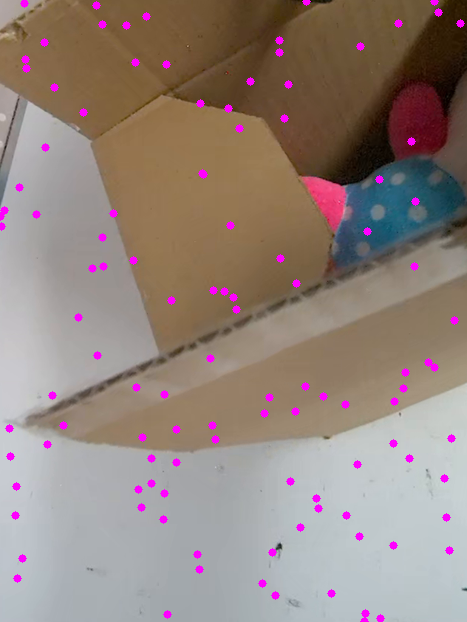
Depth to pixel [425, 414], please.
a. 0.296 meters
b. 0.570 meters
a
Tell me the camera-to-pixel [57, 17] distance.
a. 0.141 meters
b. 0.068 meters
a
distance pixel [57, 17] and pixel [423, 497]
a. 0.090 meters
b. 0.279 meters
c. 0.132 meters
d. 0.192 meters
b
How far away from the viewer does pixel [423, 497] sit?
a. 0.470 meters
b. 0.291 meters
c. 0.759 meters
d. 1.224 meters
b
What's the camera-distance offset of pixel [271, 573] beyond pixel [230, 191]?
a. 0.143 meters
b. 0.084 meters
a
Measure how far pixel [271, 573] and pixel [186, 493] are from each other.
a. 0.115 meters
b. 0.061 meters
b
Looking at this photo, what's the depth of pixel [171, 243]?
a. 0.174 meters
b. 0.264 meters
a
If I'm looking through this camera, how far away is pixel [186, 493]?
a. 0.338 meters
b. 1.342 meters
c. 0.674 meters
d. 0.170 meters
a
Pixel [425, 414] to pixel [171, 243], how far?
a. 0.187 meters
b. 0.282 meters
a
